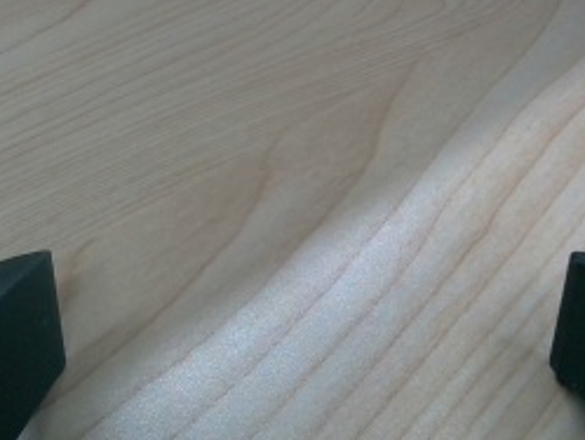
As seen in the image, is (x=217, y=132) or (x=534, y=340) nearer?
(x=534, y=340)

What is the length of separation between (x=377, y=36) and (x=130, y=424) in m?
0.14

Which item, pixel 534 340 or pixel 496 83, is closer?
pixel 534 340

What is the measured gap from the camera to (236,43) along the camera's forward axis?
16.7 cm

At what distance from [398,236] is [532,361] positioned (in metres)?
0.04

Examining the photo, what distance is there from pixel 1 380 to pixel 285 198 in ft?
0.25

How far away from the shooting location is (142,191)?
0.13m

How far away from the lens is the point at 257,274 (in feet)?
0.37

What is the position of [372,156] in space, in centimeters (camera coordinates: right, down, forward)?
(2.1, -1.7, 13.7)

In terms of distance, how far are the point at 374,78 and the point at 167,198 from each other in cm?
7.5

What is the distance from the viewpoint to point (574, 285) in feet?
0.28

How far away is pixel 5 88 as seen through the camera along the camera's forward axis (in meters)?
0.15

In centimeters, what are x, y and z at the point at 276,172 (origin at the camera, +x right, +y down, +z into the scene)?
(-0.4, -1.2, 13.1)

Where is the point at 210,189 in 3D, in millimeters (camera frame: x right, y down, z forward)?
(-21, -8, 127)

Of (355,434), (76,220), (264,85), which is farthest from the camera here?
(264,85)

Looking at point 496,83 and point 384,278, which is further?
point 496,83

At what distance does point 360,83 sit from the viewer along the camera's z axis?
156 millimetres

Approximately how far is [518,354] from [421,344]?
0.062 feet

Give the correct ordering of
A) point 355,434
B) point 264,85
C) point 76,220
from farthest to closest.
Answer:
point 264,85 > point 76,220 > point 355,434

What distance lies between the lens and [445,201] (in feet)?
0.42

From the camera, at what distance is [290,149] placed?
0.449 feet

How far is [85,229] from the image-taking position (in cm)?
11.7

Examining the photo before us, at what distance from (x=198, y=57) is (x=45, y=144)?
55mm
